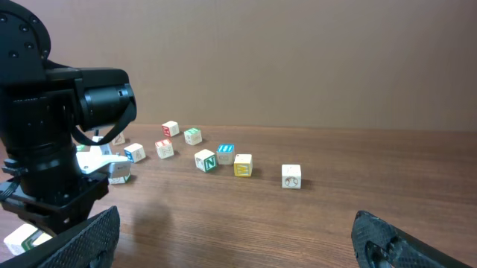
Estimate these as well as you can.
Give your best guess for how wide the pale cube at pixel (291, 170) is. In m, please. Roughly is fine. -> Roughly 0.03 meters.
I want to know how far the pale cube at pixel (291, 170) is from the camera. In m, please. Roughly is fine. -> I'd say 0.40 meters.
